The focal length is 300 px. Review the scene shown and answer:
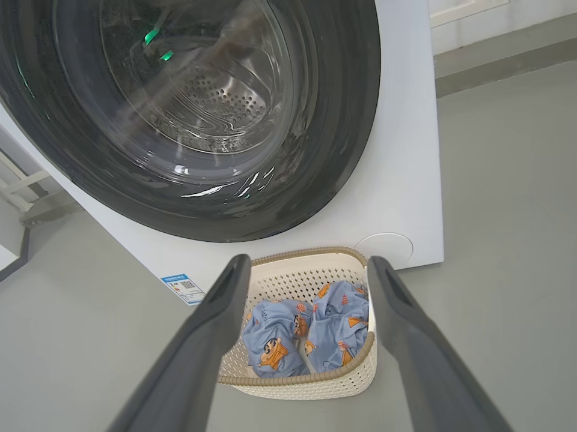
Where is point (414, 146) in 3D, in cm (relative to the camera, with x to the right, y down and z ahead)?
(16.7, -9.2, 38.8)

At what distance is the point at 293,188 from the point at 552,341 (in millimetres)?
420

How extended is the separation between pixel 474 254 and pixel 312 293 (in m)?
0.31

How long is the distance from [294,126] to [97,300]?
34.47 inches

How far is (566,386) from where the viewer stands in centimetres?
34.8

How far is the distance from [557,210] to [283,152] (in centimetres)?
54.1

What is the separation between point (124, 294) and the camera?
0.88 m

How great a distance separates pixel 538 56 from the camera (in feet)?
3.01

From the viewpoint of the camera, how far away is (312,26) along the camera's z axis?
0.29 m

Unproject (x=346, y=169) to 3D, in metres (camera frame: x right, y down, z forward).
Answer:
(0.073, -0.057, 0.367)

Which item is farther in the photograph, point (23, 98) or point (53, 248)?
point (53, 248)

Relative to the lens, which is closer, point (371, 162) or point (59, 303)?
point (371, 162)

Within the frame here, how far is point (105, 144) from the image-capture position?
1.403ft

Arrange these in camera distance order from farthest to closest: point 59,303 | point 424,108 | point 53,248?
point 53,248 → point 59,303 → point 424,108

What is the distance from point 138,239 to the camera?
560 mm

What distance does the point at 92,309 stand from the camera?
0.89 metres

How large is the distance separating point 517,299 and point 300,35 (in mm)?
496

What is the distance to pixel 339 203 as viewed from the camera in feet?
1.51

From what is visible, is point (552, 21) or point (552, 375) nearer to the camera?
point (552, 375)

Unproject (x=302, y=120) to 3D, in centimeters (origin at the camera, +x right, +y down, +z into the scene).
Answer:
(1.7, -11.7, 36.6)

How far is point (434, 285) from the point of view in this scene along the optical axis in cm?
52.5

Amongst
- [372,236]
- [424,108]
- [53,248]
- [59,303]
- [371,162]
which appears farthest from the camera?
[53,248]

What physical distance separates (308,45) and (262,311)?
39.6 cm
